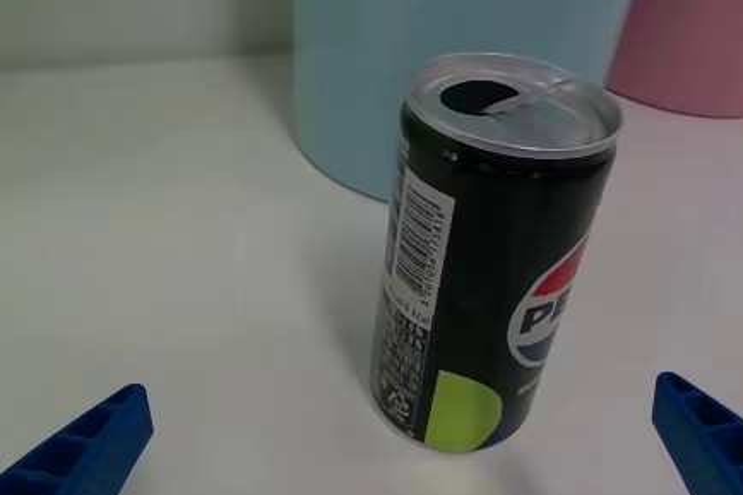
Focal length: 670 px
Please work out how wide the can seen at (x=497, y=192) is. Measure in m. About 0.05 meters
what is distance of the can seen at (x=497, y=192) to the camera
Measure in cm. About 15 centimeters
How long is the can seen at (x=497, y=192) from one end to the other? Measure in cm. About 11 centimeters
